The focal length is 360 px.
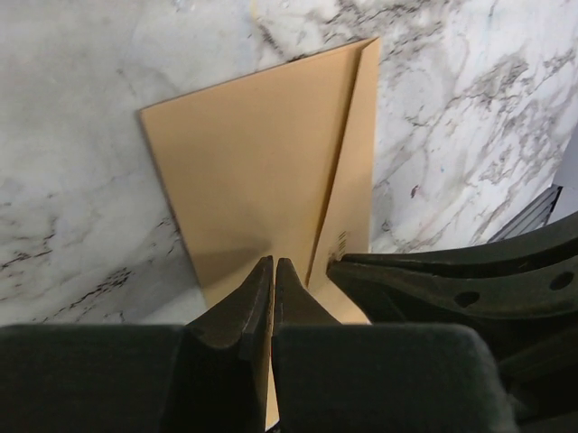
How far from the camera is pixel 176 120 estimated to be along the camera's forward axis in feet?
0.370

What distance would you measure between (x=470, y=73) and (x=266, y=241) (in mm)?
185

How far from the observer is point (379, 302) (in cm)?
17.6

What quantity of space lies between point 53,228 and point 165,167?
0.121 feet

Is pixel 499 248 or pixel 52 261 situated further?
pixel 499 248

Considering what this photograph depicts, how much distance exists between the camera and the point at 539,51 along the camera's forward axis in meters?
0.307

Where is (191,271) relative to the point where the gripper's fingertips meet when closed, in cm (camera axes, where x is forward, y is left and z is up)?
(-0.7, 3.4, -0.1)

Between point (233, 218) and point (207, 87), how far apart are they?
0.052m

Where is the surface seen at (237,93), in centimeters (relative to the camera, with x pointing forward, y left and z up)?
(12.4, 1.9, 4.5)

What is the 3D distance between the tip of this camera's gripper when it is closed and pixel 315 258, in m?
0.047

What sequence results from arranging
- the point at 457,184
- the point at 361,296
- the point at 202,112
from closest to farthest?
the point at 202,112
the point at 361,296
the point at 457,184

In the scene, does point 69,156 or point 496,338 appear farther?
point 496,338

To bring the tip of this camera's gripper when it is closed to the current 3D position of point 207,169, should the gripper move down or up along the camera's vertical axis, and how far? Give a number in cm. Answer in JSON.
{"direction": "up", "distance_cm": 3.7}

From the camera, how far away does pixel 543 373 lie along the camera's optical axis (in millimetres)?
115

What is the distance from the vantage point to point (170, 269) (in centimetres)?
13.5

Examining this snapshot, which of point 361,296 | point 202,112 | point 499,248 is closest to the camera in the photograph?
point 202,112

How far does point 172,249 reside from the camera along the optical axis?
0.433 feet

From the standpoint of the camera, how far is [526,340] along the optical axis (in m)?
0.119

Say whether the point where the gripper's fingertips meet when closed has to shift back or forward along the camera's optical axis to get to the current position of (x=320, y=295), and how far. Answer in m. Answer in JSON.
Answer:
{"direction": "forward", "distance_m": 0.060}

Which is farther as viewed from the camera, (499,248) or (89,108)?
(499,248)

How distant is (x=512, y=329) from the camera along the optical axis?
0.121 m

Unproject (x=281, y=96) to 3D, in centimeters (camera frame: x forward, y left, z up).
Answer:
(13.7, 0.4, 4.8)

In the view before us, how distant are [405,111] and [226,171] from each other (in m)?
0.120

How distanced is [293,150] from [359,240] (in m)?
0.089

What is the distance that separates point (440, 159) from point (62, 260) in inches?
9.46

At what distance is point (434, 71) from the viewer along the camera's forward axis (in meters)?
0.206

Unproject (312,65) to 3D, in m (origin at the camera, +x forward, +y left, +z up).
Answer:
(0.142, -0.008, 0.062)
